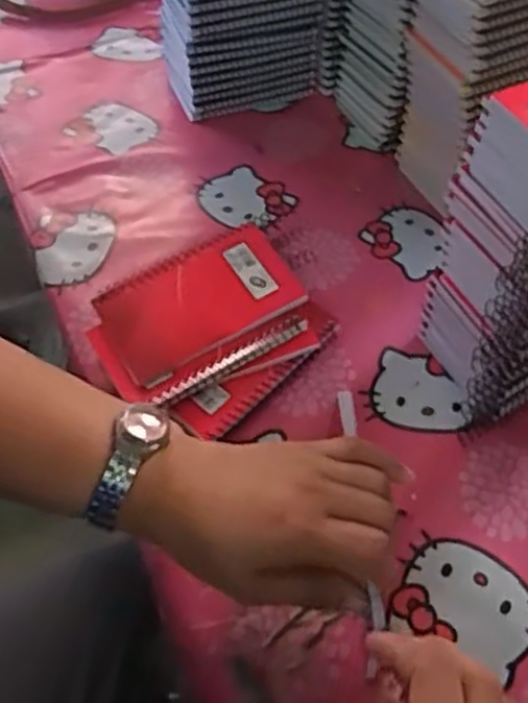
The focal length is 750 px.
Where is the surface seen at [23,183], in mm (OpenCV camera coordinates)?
(-212, -155, 680)

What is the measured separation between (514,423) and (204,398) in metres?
0.217

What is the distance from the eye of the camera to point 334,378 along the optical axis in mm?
557

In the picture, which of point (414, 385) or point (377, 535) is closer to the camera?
point (377, 535)

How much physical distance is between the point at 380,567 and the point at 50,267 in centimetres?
36.9

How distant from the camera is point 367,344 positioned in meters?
0.573

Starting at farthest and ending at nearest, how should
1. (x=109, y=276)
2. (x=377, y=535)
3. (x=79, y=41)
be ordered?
1. (x=79, y=41)
2. (x=109, y=276)
3. (x=377, y=535)

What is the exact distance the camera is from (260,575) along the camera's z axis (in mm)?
399

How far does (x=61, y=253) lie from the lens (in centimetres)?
62.9

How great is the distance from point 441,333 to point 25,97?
0.484 meters

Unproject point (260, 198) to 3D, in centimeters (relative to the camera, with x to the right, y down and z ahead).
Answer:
(-0.3, -14.0, 66.3)

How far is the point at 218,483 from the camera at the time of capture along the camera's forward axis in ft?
1.335

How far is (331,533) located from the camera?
38.9 centimetres

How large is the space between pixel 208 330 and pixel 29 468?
0.161 m

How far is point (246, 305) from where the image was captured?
544 mm

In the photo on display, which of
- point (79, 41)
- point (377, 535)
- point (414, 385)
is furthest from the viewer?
point (79, 41)

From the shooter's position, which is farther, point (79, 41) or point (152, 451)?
point (79, 41)

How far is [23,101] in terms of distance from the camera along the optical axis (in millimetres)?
743

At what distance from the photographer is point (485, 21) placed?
1.618 ft

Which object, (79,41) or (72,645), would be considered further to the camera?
(79,41)

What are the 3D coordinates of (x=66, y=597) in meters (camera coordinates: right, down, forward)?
(-0.133, 0.161, 0.591)

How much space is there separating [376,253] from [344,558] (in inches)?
11.86

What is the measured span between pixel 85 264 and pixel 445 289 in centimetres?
29.2
